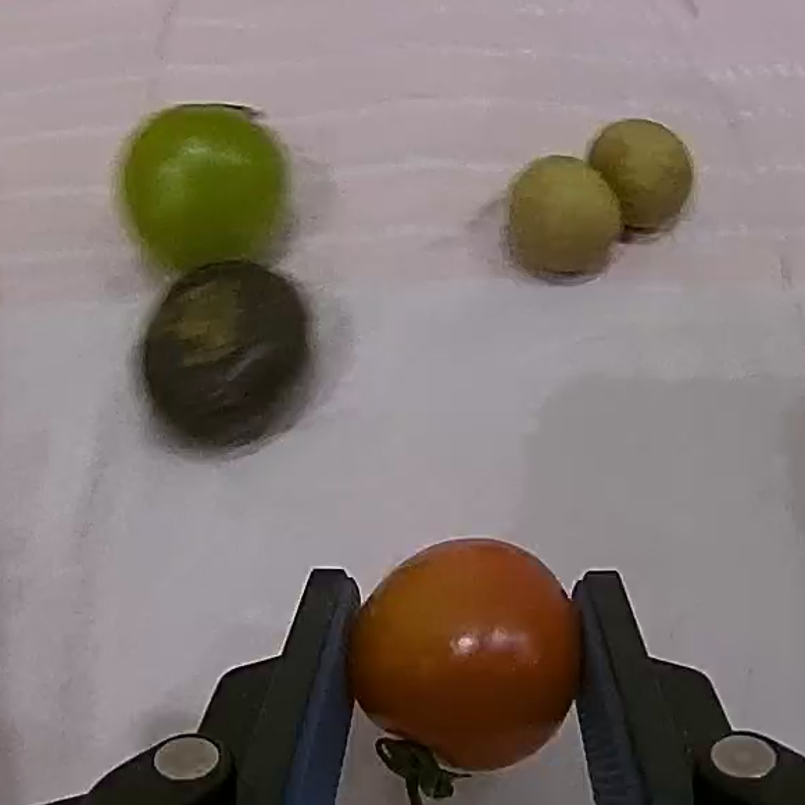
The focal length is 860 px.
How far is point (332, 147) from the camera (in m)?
0.20
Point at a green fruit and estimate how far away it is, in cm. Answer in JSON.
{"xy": [206, 170], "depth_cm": 16.2}
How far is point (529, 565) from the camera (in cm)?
10.9
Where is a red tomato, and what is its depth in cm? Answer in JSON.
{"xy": [468, 639], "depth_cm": 9.9}
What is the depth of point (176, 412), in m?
0.15
